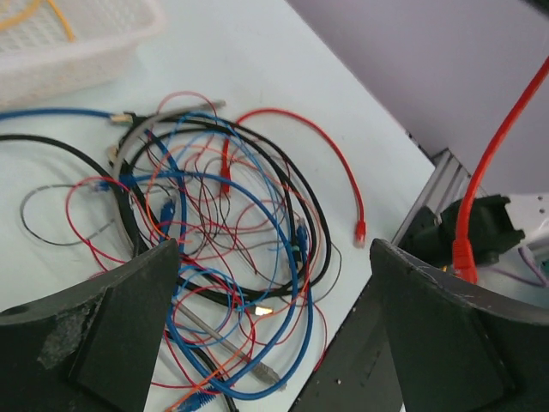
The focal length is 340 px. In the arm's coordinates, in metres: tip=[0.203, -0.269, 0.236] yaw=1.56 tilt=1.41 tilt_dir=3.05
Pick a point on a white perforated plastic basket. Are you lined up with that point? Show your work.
White perforated plastic basket: at (43, 66)
Where the gripper would land if lowered vertically: (169, 327)
Error right in the image ≈ -0.148 m
Error up in the image ≈ 0.173 m
Image right, in the arm's axes = (cos(yaw), sin(yaw)) = (cos(1.56), sin(1.56)) = (0.011, 1.000)
Image up, in the arm's axes = (-sin(yaw), cos(yaw)) = (-1.000, 0.011)
Move = error right × image right + error up × image up = -0.148 × (0.011, 1.000) + 0.173 × (-1.000, 0.011) = (-0.175, -0.146) m
Target = tip + move = (0.203, -0.269) + (-0.175, -0.146) = (0.028, -0.415) m
Distance to move = √((-0.175)² + (-0.146)²) = 0.228 m
Lined up (within 0.02 m)? 0.228 ≥ 0.02, so no
